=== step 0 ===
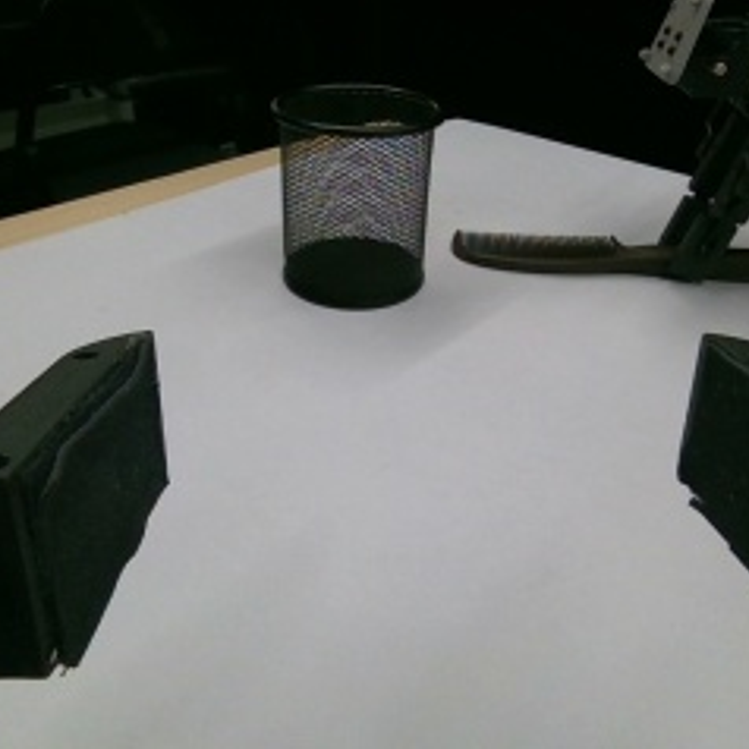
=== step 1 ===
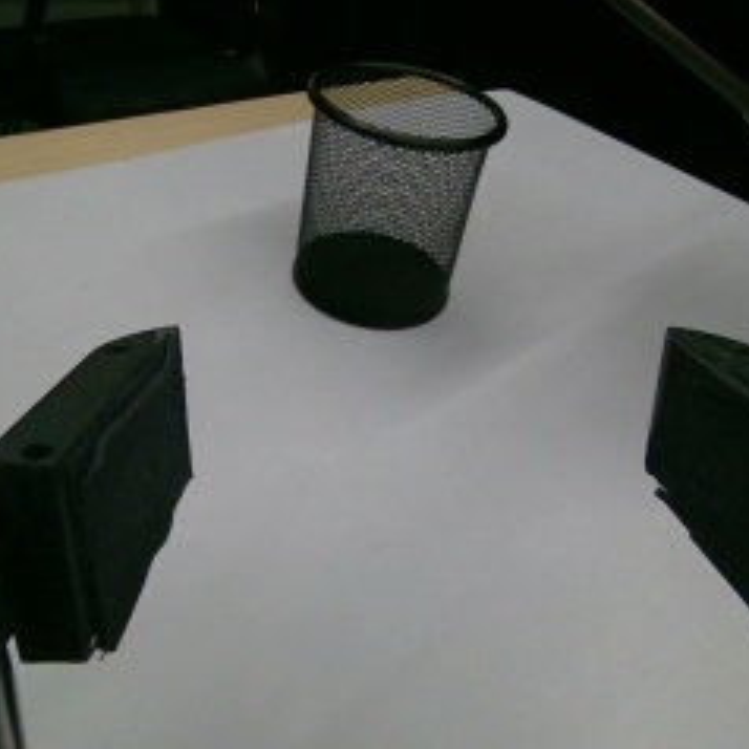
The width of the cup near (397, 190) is 7 centimeters.
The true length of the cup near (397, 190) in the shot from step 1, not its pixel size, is 13 centimeters.
